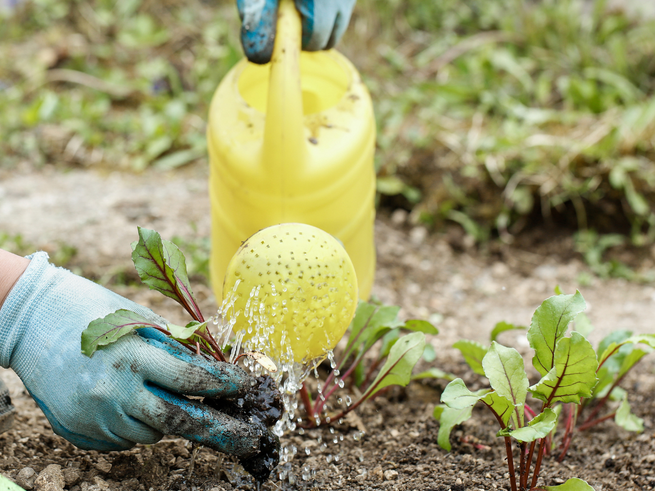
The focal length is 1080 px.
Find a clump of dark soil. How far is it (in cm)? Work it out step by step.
Pixel: (260, 418)
Endpoints: (257, 377), (266, 479)
Span in the image = √((266 - 257)² + (479 - 377)²) = 102 px
Physical span ≈ 7.1 cm
Depth = focal length · physical span / span in the image = 1080 · 7.1 / 102 = 75.2 cm
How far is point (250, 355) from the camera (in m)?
0.766
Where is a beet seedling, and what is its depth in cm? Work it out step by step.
Pixel: (194, 338)
Endpoints: (132, 244), (278, 456)
Span in the image = √((278 - 132)² + (456 - 244)²) = 257 px
Physical span ≈ 17.8 cm
Depth = focal length · physical span / span in the image = 1080 · 17.8 / 257 = 74.8 cm
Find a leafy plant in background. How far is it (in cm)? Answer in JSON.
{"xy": [553, 395], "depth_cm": 70.9}
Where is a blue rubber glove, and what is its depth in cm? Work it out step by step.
Pixel: (113, 371)
Endpoints: (1, 311), (257, 447)
Span in the image = √((257 - 1)² + (447 - 311)²) = 290 px
Physical span ≈ 19.3 cm
Depth = focal length · physical span / span in the image = 1080 · 19.3 / 290 = 71.9 cm
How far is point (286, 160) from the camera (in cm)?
84.9
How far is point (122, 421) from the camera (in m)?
0.721
